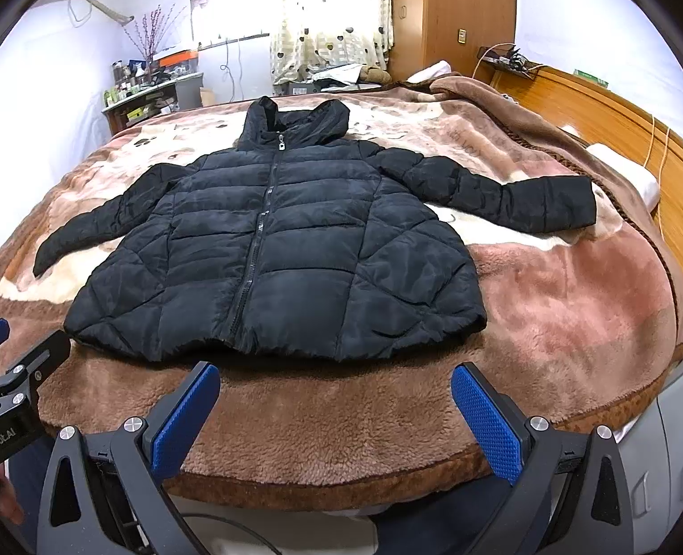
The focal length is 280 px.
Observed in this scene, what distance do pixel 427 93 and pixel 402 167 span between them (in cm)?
77.8

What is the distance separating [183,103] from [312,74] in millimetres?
971

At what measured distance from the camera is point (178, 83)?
4.187 feet

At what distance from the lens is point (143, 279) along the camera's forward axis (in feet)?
0.925

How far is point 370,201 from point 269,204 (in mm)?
156

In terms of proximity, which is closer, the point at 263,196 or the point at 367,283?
the point at 367,283

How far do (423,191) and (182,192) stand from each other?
1.441 ft

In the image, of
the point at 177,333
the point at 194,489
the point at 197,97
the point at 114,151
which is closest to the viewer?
the point at 194,489

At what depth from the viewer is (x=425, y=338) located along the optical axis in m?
0.225

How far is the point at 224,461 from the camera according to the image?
16.9cm

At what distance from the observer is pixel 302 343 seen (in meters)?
0.223

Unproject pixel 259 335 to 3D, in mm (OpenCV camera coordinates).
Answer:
(-68, 48, 220)

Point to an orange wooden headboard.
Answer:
(604, 116)

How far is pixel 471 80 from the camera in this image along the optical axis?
0.700 m

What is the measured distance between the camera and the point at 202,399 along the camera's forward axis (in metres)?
0.089

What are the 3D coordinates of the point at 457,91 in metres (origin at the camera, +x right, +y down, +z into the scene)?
(0.404, -0.647, 0.728)

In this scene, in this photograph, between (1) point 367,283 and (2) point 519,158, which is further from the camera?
(2) point 519,158

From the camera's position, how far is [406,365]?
0.228 meters
